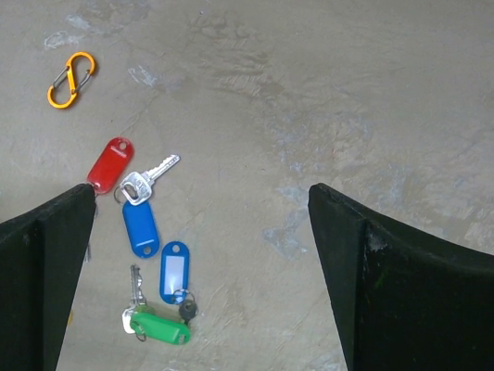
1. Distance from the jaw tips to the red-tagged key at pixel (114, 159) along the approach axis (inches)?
Something like 3.8 in.
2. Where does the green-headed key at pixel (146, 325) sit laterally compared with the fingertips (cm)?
For the green-headed key at pixel (146, 325): 4.2 cm left.
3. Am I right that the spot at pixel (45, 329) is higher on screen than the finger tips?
No.
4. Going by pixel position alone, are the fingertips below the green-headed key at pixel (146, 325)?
No.
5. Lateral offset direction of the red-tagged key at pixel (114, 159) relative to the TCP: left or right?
Left for the red-tagged key at pixel (114, 159).
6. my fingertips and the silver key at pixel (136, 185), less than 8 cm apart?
no
